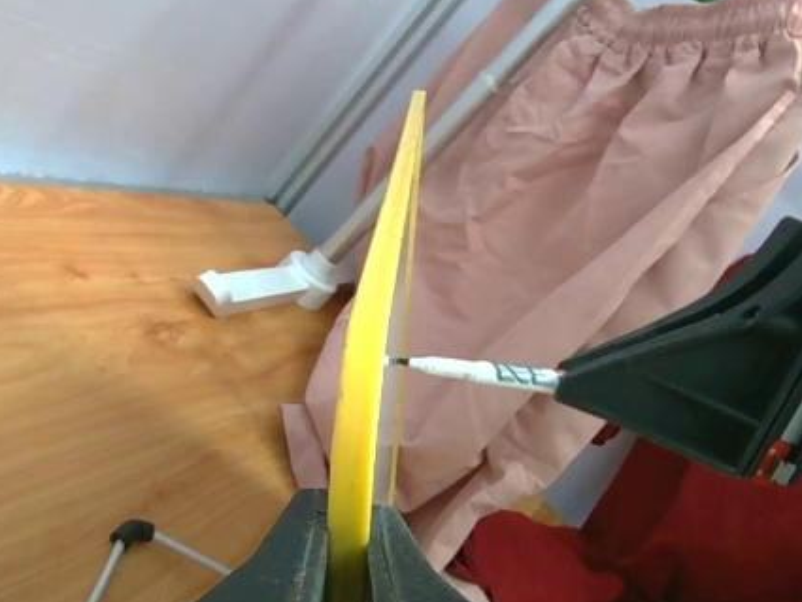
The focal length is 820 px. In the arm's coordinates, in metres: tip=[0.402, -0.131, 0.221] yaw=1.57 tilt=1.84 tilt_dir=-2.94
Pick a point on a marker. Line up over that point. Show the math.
Marker: pixel (493, 374)
Spot straight below the gripper: below the picture
Error right in the picture ≈ 0.090 m
Error up in the picture ≈ 0.188 m
Picture right, in the arm's axes = (cos(yaw), sin(yaw)) = (cos(1.57), sin(1.57)) = (0.001, 1.000)
Picture up, in the arm's axes = (-sin(yaw), cos(yaw)) = (-1.000, 0.001)
Move = error right × picture right + error up × picture up = 0.090 × (0.001, 1.000) + 0.188 × (-1.000, 0.001) = (-0.188, 0.090) m
Target = tip + move = (0.402, -0.131) + (-0.188, 0.090) = (0.214, -0.041) m
Length of the move = √((-0.188)² + 0.090²) = 0.208 m
Lined up before the move (within 0.02 m)? 0.208 ≥ 0.02, so no
